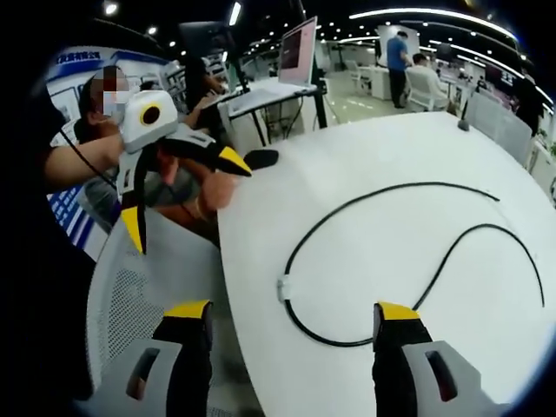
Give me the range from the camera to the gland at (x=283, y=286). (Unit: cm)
23.6 centimeters
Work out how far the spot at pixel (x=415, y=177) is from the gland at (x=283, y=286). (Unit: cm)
34.6 centimeters
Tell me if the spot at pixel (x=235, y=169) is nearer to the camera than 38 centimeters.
yes
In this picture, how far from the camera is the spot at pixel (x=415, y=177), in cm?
32.1 centimeters
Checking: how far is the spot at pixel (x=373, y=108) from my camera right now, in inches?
102.4 inches
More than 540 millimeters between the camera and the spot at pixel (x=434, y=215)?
no
